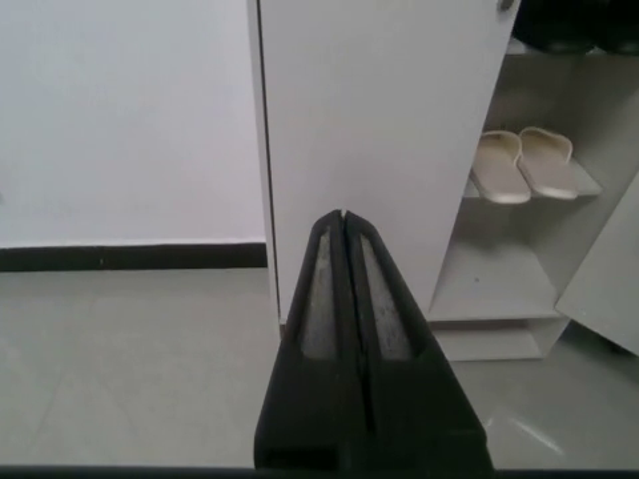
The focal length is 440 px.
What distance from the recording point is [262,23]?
40.8cm

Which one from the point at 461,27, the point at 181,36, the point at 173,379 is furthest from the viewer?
the point at 173,379

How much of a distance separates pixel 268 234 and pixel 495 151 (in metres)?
0.397

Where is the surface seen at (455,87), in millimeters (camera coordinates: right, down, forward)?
(144, -162, 473)

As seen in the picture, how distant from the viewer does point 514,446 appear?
2.476 ft

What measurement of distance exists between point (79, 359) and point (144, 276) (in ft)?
0.730

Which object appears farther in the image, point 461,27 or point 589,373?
point 589,373

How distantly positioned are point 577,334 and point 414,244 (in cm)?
53.4

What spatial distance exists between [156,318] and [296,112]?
2.010ft

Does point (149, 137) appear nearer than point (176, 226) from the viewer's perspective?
Yes

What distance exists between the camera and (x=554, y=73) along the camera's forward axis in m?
0.766

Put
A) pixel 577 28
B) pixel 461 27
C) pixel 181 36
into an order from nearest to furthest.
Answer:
1. pixel 461 27
2. pixel 577 28
3. pixel 181 36

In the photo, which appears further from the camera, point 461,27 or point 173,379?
point 173,379

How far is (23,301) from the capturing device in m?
0.923

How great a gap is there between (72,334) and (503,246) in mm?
884

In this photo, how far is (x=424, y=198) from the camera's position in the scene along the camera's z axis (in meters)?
0.572

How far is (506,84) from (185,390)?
0.786m

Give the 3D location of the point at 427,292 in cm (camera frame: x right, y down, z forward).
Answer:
(17.1, 8.4, 70.4)

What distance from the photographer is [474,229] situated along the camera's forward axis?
36.08 inches

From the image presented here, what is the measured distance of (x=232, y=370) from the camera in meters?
0.827

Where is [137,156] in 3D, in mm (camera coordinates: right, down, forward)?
(-340, -155, 813)

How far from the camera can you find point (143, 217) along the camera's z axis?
35.76 inches

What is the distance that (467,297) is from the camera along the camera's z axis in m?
0.793
